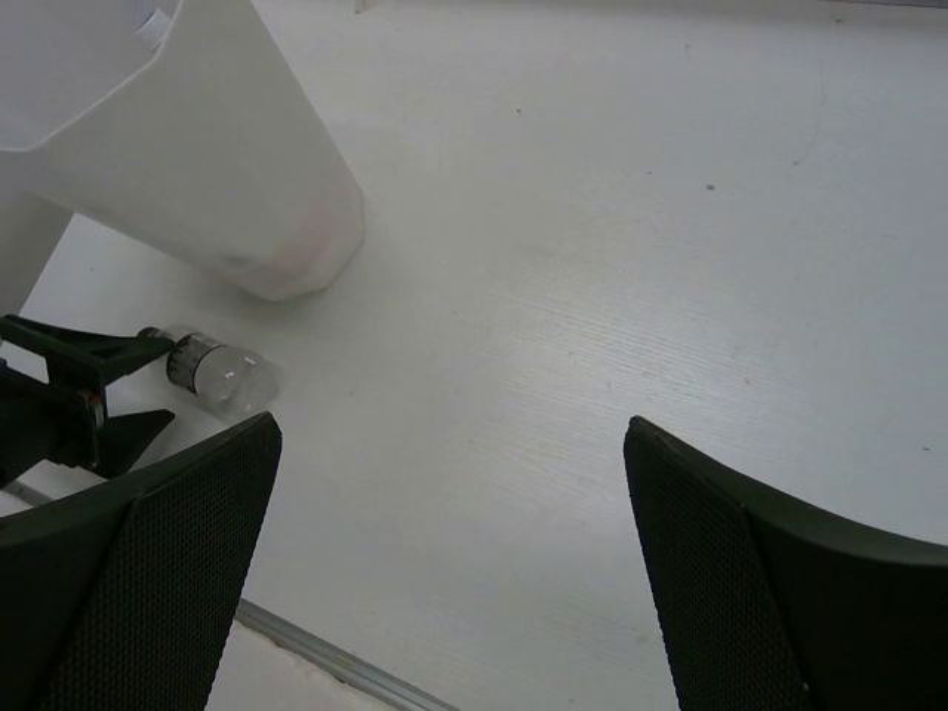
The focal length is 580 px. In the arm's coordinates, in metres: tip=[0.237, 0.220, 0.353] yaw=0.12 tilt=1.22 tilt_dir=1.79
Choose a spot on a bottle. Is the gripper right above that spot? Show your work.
Bottle: at (231, 381)
Spot straight below the gripper: (576, 517)
Error right in the picture ≈ -0.293 m
Error up in the picture ≈ 0.117 m
Picture right, in the arm's axes = (cos(yaw), sin(yaw)) = (cos(0.12), sin(0.12)) = (0.993, 0.120)
Picture up, in the arm's axes = (-sin(yaw), cos(yaw)) = (-0.120, 0.993)
Move = error right · picture right + error up · picture up = -0.293 · (0.993, 0.120) + 0.117 · (-0.120, 0.993) = (-0.305, 0.081) m
Target = tip + move = (0.237, 0.220) + (-0.305, 0.081) = (-0.068, 0.301) m
Distance to move = √((-0.305)² + 0.081²) = 0.316 m
Lined up (within 0.02 m)? 0.316 ≥ 0.02, so no
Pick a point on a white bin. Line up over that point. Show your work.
White bin: at (188, 144)
Spot straight below the gripper: (576, 517)
Error right in the picture ≈ -0.205 m
Error up in the picture ≈ 0.211 m
Picture right, in the arm's axes = (cos(yaw), sin(yaw)) = (cos(0.12), sin(0.12)) = (0.993, 0.120)
Picture up, in the arm's axes = (-sin(yaw), cos(yaw)) = (-0.120, 0.993)
Move = error right · picture right + error up · picture up = -0.205 · (0.993, 0.120) + 0.211 · (-0.120, 0.993) = (-0.229, 0.185) m
Target = tip + move = (0.237, 0.220) + (-0.229, 0.185) = (0.008, 0.405) m
Distance to move = √((-0.229)² + 0.185²) = 0.294 m
Already lined up (within 0.02 m)? 0.294 ≥ 0.02, so no
